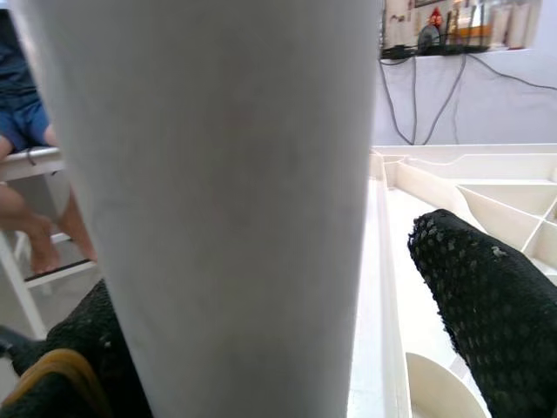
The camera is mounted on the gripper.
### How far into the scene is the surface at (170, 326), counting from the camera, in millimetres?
61

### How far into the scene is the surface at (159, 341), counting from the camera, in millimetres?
63

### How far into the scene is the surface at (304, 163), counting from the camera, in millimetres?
52

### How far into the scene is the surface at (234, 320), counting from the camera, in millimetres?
60

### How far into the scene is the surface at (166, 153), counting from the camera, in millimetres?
49

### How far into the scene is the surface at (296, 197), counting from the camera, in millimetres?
54

